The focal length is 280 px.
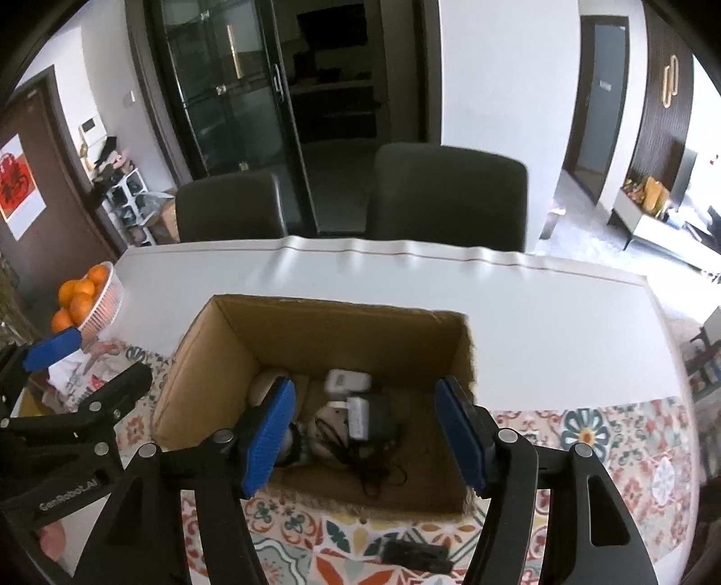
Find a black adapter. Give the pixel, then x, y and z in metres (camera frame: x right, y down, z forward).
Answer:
(373, 420), at (0.008, 0.100, 0.237)

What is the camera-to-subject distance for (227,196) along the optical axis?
561 mm

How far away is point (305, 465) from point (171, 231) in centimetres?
183.8

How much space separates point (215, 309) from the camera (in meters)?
0.25

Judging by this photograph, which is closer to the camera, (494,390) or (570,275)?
(494,390)

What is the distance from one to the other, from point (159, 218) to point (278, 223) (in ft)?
4.67

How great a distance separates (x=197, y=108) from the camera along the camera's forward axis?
105.7 cm

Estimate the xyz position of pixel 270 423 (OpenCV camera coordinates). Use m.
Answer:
(-0.033, 0.040, 0.089)

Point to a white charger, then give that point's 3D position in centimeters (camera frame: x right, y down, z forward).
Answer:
(344, 382), at (-2.1, 7.6, 28.4)

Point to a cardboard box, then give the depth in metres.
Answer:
(211, 360), 0.244 metres

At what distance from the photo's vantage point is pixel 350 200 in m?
2.00

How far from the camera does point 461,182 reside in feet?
1.81

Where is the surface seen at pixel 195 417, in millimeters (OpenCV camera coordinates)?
(-160, 102, 214)

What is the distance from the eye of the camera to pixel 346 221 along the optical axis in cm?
182.1

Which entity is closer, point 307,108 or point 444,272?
point 444,272

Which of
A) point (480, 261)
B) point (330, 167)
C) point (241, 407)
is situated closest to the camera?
point (241, 407)

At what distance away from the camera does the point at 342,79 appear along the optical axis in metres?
2.22

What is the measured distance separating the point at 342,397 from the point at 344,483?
0.318ft

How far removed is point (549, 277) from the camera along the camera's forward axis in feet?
1.36

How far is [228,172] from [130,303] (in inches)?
51.70
